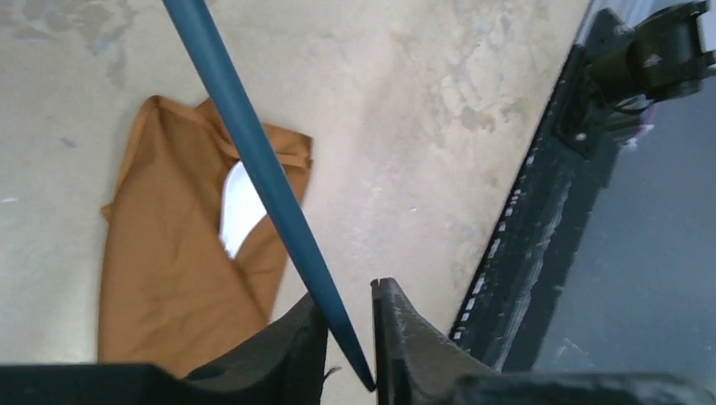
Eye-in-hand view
[request] Which is closest to the camera between the spot at (613, 370) and the spot at (153, 52)?
[reply] the spot at (153, 52)
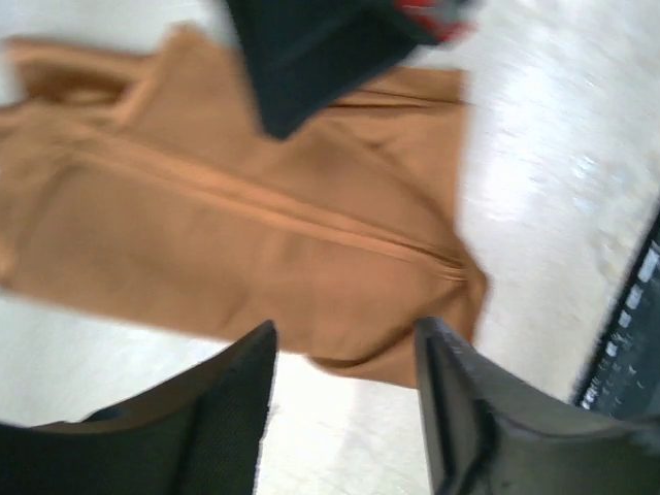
[request] Which is closest to the camera between the spot at (295, 25) and the spot at (480, 77)?
[reply] the spot at (295, 25)
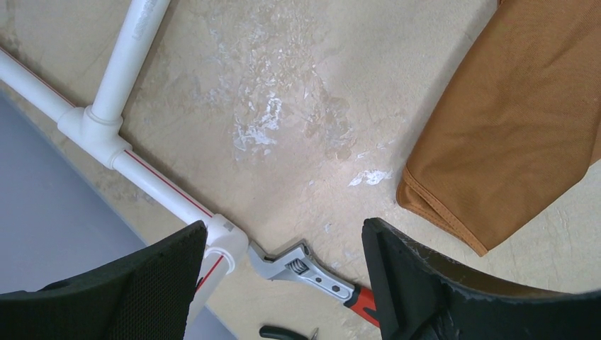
[request] Which is closest to the camera between the spot at (129, 243) and the spot at (399, 95)?
[reply] the spot at (399, 95)
